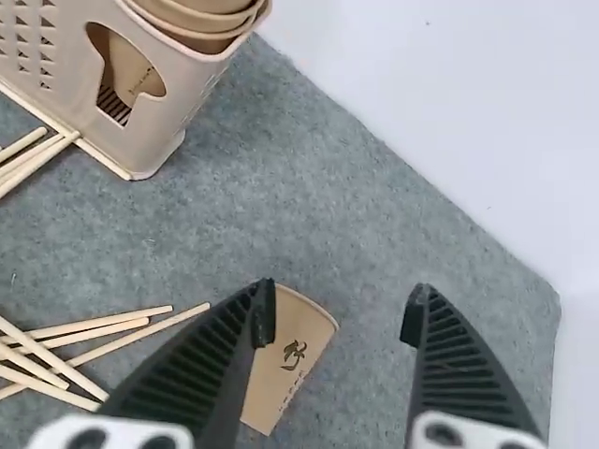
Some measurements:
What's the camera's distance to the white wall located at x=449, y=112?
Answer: 42.8cm
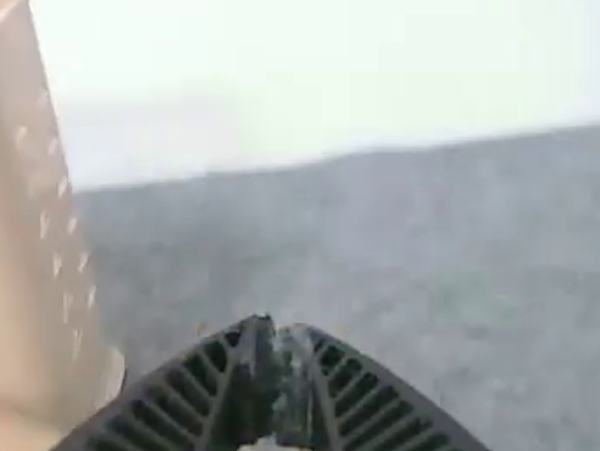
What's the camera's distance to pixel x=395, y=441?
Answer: 9.7cm
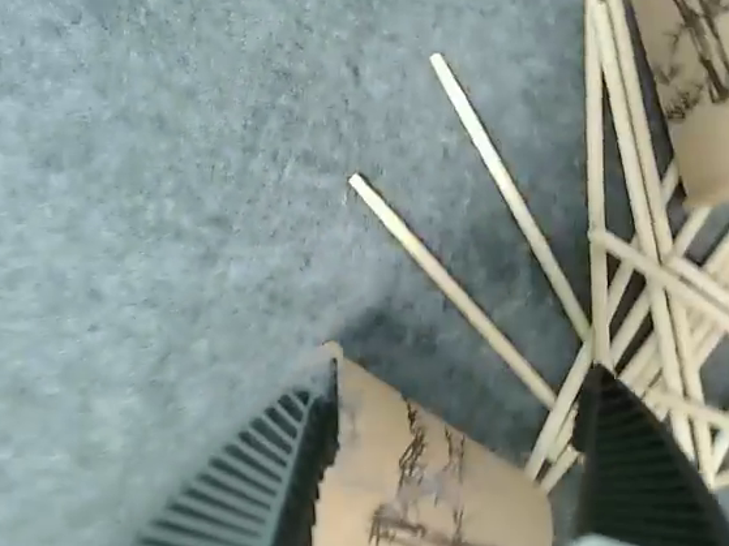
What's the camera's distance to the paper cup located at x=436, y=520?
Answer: 15.9cm
